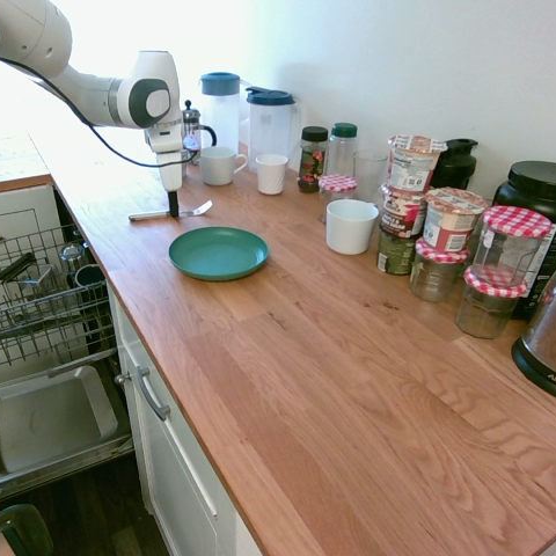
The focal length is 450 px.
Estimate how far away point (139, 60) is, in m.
0.82
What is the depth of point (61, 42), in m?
0.61
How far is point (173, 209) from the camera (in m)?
1.02
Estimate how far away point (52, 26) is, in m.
0.59
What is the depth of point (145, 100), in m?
0.79
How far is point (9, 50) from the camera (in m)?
0.57
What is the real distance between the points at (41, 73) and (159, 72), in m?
0.26
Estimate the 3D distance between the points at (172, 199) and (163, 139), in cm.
16.0
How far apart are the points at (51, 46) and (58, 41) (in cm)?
1.3
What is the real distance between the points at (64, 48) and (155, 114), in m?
0.22
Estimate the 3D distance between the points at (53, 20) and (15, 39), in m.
0.06
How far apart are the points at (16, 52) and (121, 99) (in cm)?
22.6
